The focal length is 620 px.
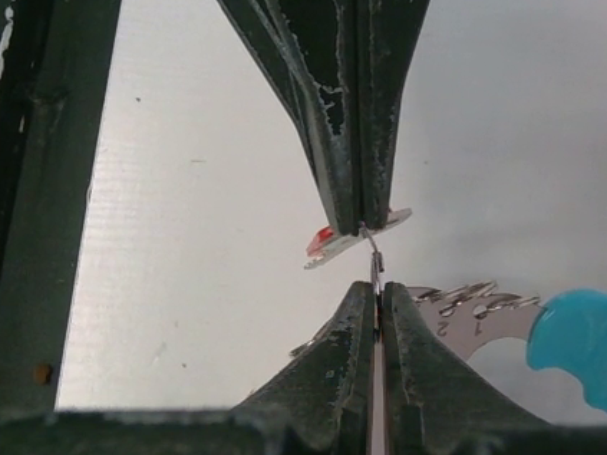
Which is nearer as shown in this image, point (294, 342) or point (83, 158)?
point (294, 342)

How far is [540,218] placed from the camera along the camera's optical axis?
0.837 ft

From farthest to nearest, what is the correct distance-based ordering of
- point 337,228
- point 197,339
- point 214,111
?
1. point 214,111
2. point 197,339
3. point 337,228

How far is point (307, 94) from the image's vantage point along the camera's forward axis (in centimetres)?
11.9

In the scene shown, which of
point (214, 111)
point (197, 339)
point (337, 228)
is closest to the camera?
point (337, 228)

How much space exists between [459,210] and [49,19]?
202 mm

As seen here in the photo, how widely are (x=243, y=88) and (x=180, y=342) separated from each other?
0.11 metres

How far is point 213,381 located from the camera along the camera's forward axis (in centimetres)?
23.5

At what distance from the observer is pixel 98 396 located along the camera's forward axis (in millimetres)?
233

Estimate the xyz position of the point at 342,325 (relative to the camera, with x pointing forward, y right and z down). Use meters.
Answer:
(0.117, 0.008, 0.018)

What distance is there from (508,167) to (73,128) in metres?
0.19

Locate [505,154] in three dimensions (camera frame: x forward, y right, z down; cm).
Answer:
(26.3, 8.9, -3.2)

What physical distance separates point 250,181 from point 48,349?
10.1cm

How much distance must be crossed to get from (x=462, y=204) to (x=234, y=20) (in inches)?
5.47

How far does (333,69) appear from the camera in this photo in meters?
0.12

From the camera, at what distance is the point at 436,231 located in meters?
0.25

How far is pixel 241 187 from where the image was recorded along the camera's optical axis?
25.5cm

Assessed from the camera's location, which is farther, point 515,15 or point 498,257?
point 515,15

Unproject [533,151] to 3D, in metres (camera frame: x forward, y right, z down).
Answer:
(0.263, 0.102, -0.034)

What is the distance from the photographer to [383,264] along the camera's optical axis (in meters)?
0.25

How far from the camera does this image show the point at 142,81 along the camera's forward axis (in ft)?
0.88

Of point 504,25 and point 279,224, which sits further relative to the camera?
point 504,25

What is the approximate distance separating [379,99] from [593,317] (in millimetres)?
88
